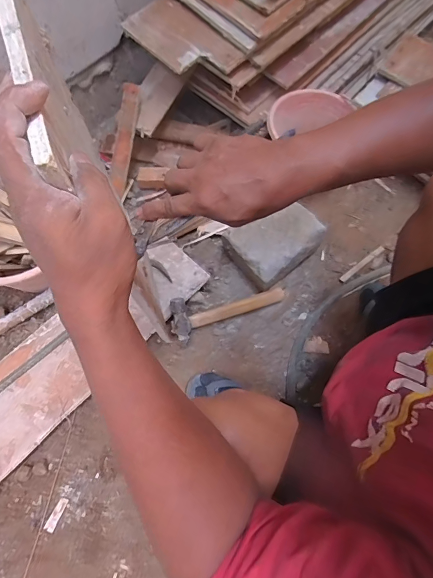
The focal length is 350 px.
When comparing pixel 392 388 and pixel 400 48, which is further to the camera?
pixel 400 48

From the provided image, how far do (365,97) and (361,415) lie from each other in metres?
0.90

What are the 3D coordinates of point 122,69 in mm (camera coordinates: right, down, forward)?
(-286, -666, 1054)

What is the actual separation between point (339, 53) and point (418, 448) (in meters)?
1.13

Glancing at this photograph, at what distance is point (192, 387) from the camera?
2.598 feet

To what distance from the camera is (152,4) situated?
0.86 m

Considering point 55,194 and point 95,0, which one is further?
point 95,0

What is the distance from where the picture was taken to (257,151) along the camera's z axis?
30.8 centimetres

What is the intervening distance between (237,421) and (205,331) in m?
0.49

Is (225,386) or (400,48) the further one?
(400,48)

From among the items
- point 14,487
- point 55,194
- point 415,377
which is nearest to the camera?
point 55,194

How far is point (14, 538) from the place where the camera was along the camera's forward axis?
674 millimetres

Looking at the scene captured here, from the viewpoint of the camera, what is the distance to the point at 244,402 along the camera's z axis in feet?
1.25

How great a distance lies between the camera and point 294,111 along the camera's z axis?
3.100 feet

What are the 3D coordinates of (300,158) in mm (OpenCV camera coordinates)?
(72, -112, 299)

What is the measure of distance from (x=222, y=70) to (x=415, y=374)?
79.8cm

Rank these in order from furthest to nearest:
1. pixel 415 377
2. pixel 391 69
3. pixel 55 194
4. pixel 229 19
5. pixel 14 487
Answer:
1. pixel 391 69
2. pixel 229 19
3. pixel 14 487
4. pixel 415 377
5. pixel 55 194

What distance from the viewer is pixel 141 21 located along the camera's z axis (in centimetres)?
85.0

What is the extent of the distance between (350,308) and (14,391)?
817 millimetres

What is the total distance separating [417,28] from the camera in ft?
4.15

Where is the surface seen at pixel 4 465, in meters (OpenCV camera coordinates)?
(-0.424, 0.352, 0.697)

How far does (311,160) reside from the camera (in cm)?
29.9

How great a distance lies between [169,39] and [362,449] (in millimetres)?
930
